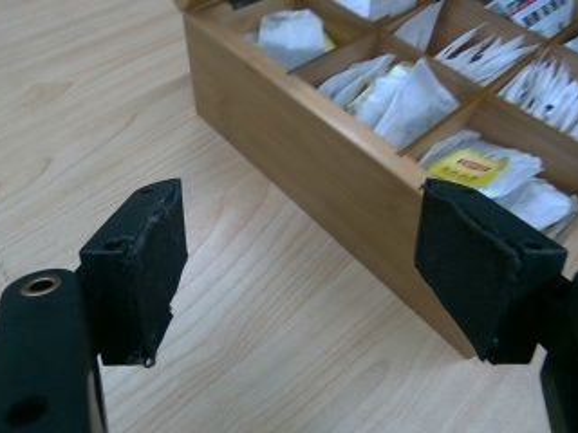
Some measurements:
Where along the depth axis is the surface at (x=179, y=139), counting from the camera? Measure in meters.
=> 0.260 m
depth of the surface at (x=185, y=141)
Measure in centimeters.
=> 25.9 cm
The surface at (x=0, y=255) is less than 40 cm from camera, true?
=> Yep
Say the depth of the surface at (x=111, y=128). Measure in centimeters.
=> 26.0 cm
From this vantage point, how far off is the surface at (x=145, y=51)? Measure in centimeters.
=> 31.2 cm
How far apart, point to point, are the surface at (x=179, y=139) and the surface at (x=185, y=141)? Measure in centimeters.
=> 0.4 cm
